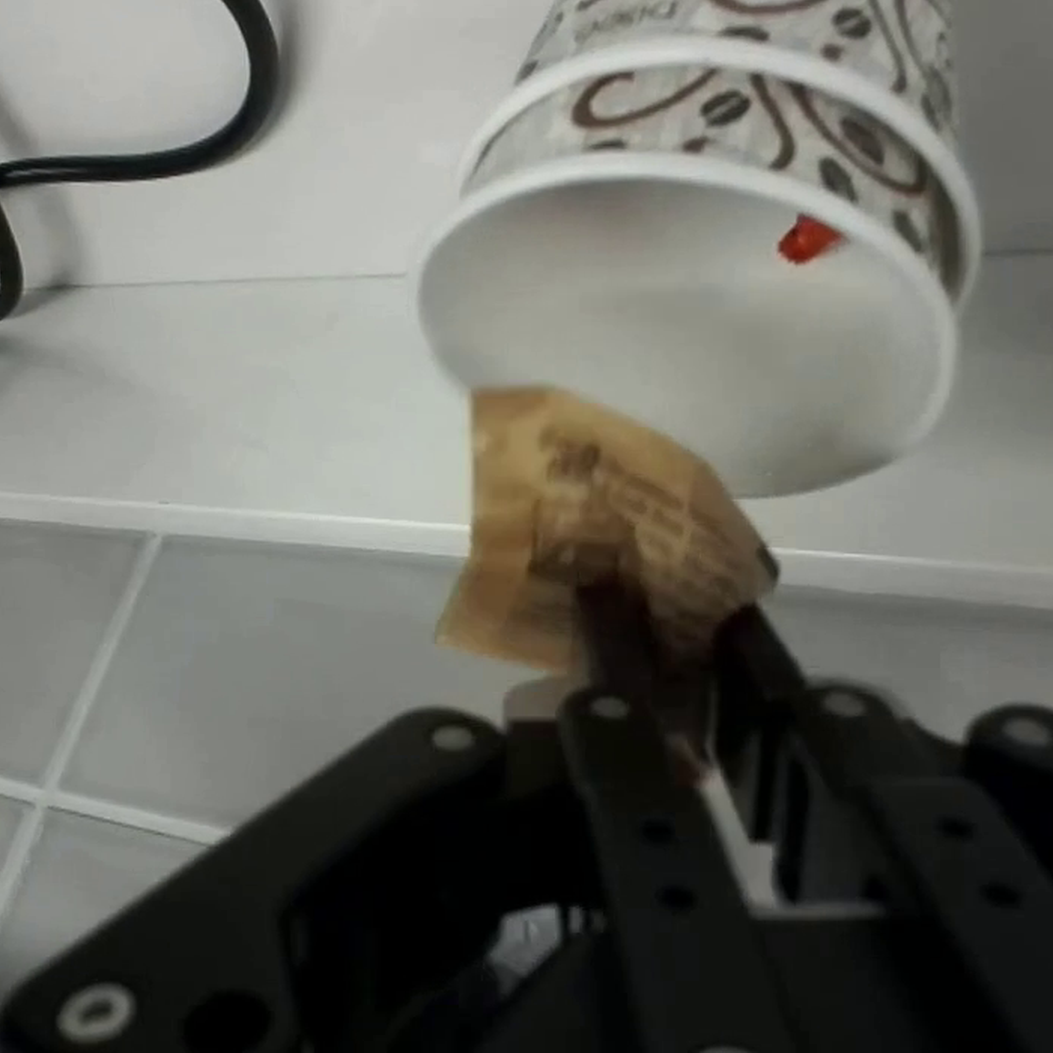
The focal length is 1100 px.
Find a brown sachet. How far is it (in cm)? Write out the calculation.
Position in the image: (602, 506)
Edges: (473, 518), (773, 562)
Size in pixels = √((773 − 473)² + (562 − 518)²) = 303 px
Physical size ≈ 4.4 cm
Distance from the camera = focal length × physical size / size in pixels = 1100 × 4.4 / 303 = 16.0 cm
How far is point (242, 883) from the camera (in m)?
0.097
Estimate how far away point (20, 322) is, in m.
0.469
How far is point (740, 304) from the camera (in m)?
0.200
